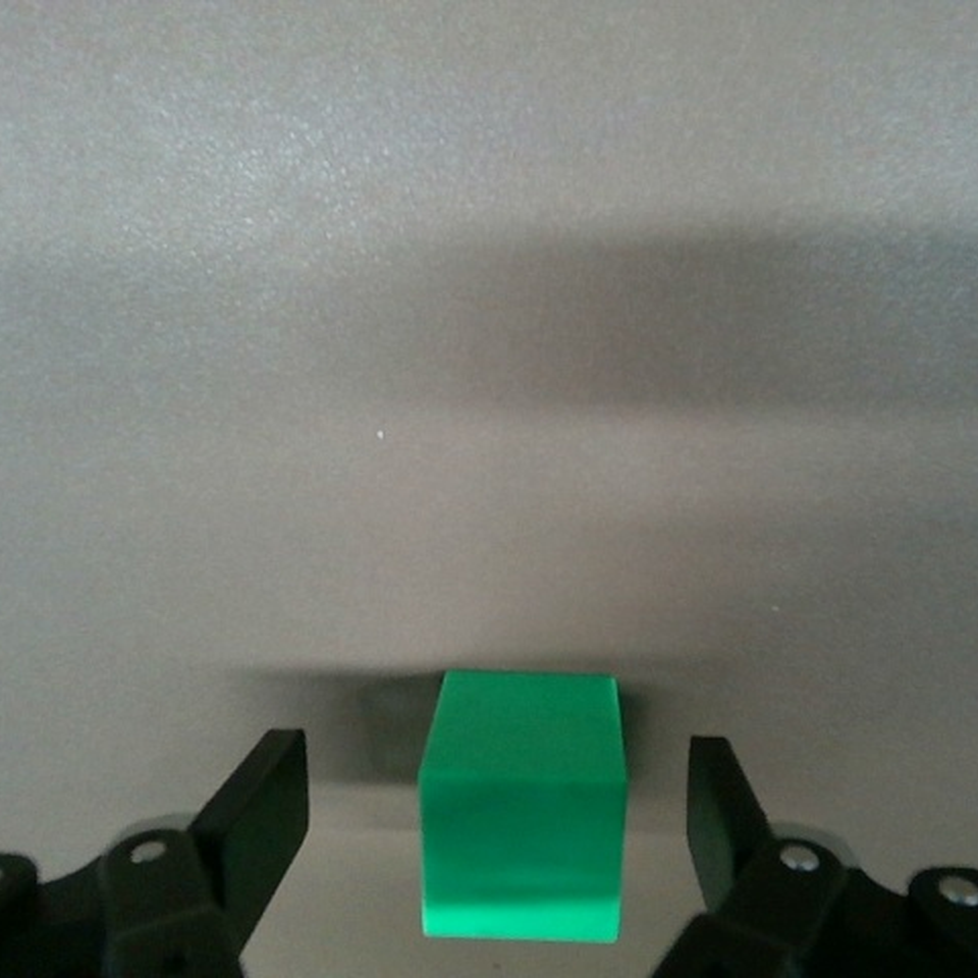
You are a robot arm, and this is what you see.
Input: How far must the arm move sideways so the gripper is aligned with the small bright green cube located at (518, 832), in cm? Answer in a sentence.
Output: The horizontal offset in the image from the tool tip to the small bright green cube located at (518, 832) is 0.6 cm right.
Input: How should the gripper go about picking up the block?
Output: Center the open fingers on either side of the block, then close them gently on its opposite faces before lifting.
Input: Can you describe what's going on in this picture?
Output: A solid green block sits on a plain greyish surface, between the two black fingers of a gripper. Soft shadows fall across the surface, and a shiny patch of light shows toward the upper left.
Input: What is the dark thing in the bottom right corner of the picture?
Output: It's one of the gripper's black fingers, with metal screws or pins at its joints.
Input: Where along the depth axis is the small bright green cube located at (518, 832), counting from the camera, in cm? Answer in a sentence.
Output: In this image, the depth of the small bright green cube located at (518, 832) is roughly 12.8 cm.
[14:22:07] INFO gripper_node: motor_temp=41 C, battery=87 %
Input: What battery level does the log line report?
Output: 87 %
